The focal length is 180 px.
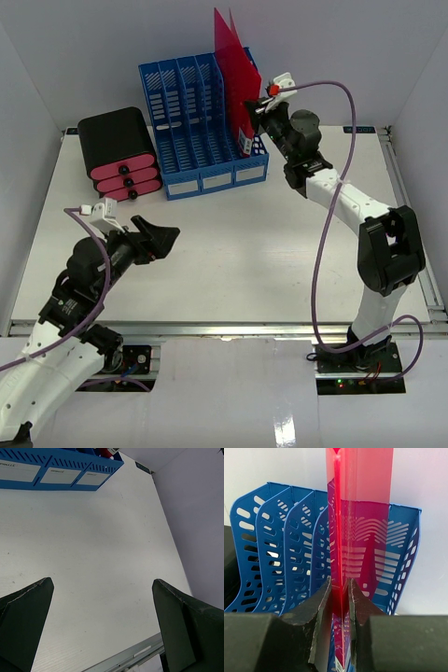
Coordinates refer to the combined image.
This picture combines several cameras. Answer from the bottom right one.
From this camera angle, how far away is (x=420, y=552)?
38.4 centimetres

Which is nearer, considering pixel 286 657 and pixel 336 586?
pixel 286 657

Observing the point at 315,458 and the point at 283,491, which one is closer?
the point at 283,491

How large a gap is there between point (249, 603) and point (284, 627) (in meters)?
0.434

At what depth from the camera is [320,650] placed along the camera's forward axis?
0.080 m

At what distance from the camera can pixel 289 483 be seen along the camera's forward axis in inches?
18.98

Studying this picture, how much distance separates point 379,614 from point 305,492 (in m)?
0.344

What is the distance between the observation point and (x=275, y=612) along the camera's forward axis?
17.13 inches

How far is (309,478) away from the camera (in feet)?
1.443

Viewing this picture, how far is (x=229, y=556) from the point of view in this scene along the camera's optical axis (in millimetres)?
397

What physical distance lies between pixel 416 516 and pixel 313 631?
0.307 m

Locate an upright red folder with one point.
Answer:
[358,518]

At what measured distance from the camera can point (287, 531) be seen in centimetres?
31.0

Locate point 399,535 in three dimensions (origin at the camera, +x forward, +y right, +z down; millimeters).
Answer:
(352, 125, -48)

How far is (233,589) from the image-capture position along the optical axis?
0.389m

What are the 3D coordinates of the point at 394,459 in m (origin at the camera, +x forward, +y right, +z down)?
(0.317, 0.104, -0.178)

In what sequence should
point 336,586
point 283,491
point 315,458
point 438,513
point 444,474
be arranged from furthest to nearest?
point 315,458, point 283,491, point 438,513, point 444,474, point 336,586

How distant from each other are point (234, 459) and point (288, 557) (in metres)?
0.401
